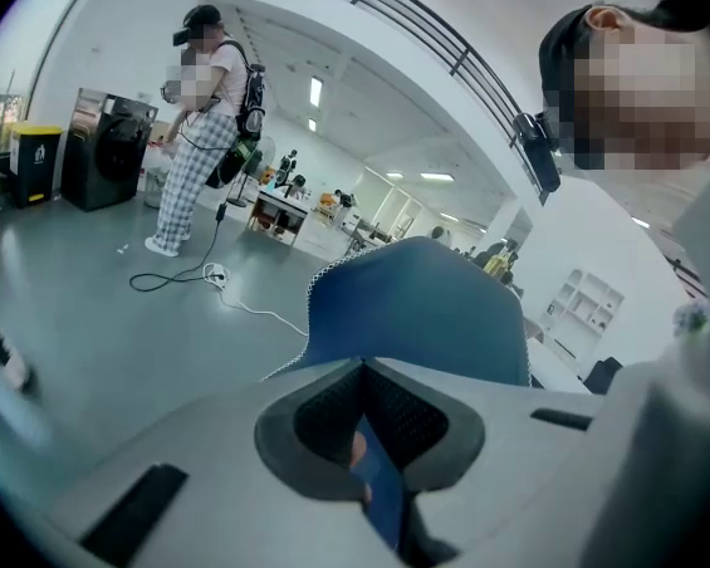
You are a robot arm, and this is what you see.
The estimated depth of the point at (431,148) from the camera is 302 cm.
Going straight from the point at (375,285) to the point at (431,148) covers 403 cm.
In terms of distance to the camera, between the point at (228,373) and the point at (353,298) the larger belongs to the point at (228,373).
